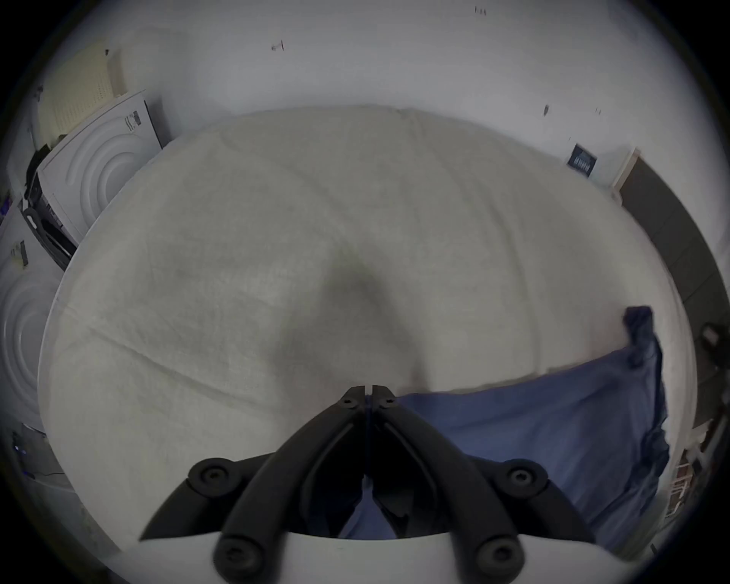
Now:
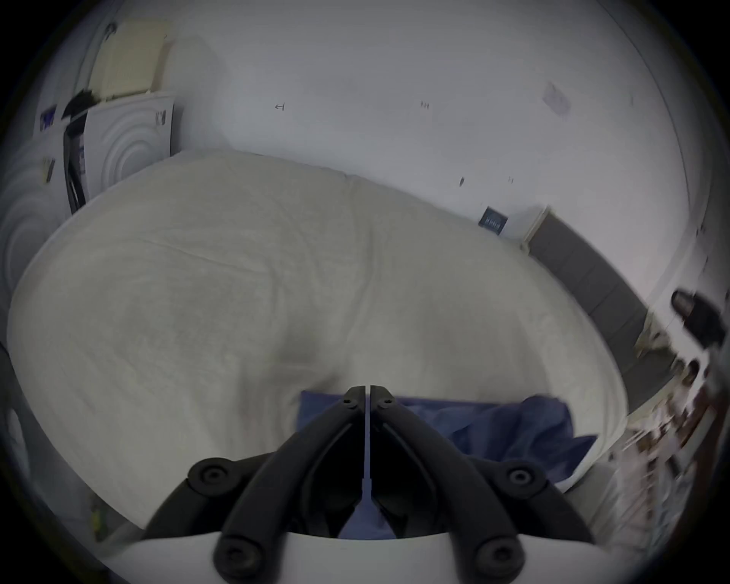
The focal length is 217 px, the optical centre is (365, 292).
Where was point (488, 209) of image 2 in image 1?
[577, 146]
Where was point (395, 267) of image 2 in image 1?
[553, 307]
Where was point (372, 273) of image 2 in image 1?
[530, 344]
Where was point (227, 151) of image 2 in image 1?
[223, 122]
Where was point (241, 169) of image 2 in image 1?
[239, 140]
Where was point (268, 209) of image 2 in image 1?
[289, 209]
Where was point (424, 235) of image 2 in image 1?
[550, 207]
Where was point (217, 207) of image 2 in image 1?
[195, 233]
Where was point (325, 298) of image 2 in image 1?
hidden
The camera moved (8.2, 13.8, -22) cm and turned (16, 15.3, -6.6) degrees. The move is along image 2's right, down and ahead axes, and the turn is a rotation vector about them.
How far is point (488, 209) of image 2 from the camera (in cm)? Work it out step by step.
In image 1: (577, 146)
Lens distortion: too large to triangulate
Depth ~ 106.3 cm
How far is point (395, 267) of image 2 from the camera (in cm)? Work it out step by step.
In image 1: (553, 307)
Lens distortion: too large to triangulate
Depth ~ 42.5 cm
